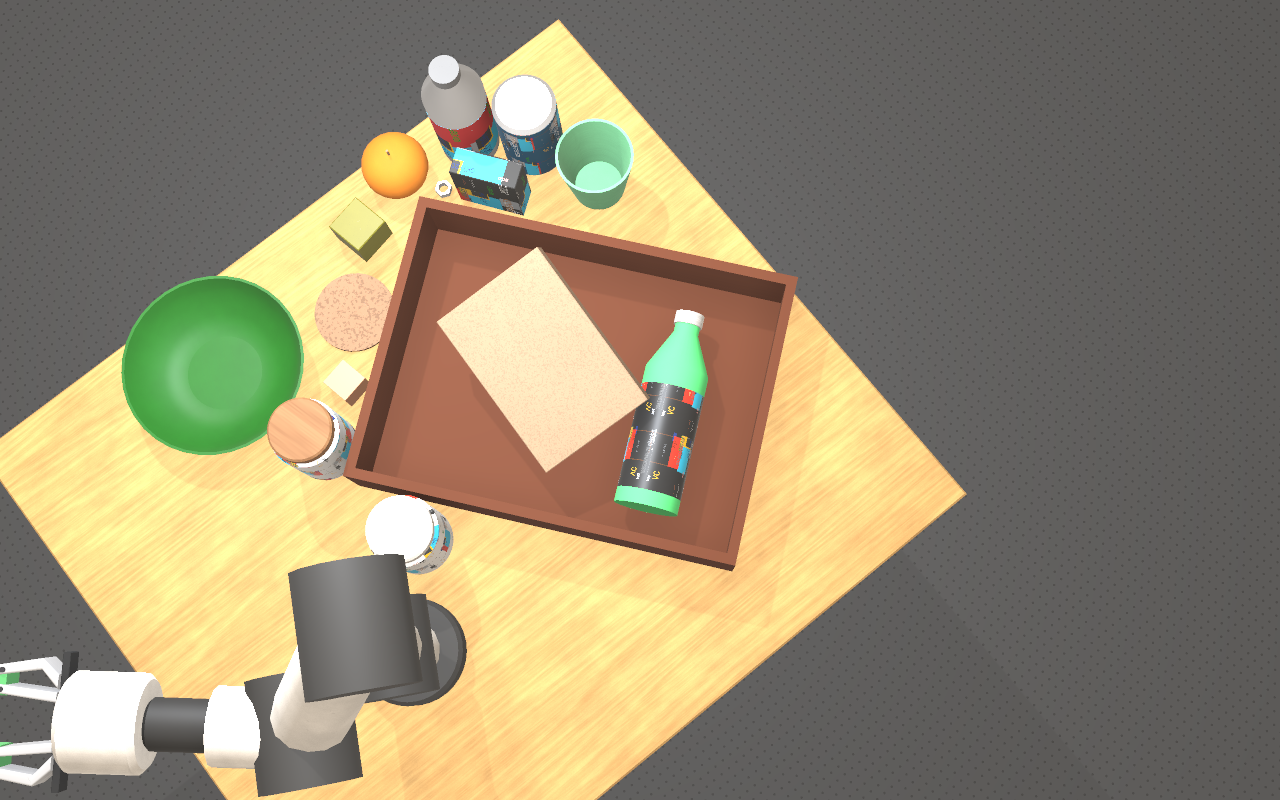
Farther one, the cube at pixel 347,382 or the point at 119,323?
=> the point at 119,323
Farther one, the point at 958,251 or the can at pixel 527,122?
=> the point at 958,251
Farther one, the bottle at pixel 459,108 or the point at 1035,243?
=> the point at 1035,243
Farther one, the point at 627,510 or the point at 1050,398?
=> the point at 1050,398
Farther one, the point at 782,254 or the point at 356,345?
=> the point at 782,254
